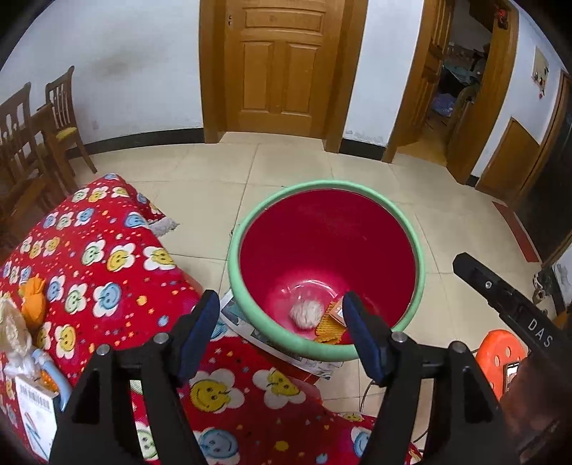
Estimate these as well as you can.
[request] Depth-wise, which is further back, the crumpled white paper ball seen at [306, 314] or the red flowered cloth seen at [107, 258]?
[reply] The crumpled white paper ball
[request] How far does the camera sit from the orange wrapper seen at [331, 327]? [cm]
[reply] 38.1 centimeters
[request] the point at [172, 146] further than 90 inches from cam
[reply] No
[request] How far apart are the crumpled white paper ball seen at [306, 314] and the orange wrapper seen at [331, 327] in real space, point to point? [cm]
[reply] 5.5 centimeters
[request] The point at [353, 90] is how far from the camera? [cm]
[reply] 111.7 centimeters
